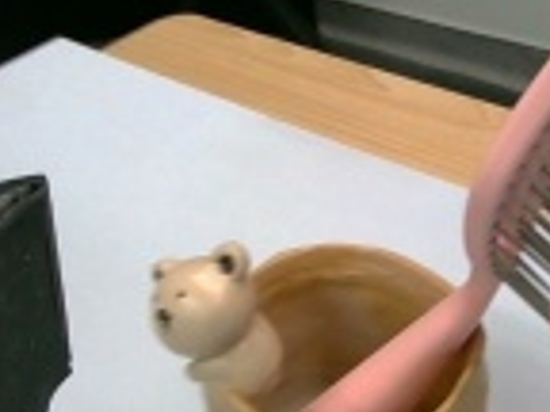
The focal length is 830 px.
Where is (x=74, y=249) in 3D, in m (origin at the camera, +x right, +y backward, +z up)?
(-0.089, -0.395, -0.019)

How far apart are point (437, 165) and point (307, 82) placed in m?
0.125

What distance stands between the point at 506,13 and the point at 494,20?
0.114ft

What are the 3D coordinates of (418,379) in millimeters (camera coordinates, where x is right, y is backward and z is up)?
(38, -215, -45)

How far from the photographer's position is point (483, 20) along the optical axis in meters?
1.569

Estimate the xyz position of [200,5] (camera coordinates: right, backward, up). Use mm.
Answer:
(-135, -1582, 380)

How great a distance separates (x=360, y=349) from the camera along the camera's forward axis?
27.2cm

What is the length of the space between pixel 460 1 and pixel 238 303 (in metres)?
1.484

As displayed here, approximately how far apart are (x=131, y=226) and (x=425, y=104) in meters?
0.185

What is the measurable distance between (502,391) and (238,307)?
126 millimetres

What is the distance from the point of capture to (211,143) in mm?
446

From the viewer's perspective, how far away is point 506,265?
0.564 feet

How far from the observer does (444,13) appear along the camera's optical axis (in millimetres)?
1624

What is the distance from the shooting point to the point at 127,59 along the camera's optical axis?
1.915ft

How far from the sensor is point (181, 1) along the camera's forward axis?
5.403 feet

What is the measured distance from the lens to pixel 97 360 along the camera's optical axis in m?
0.338

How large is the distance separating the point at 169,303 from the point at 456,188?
0.205m

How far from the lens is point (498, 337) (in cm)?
30.7
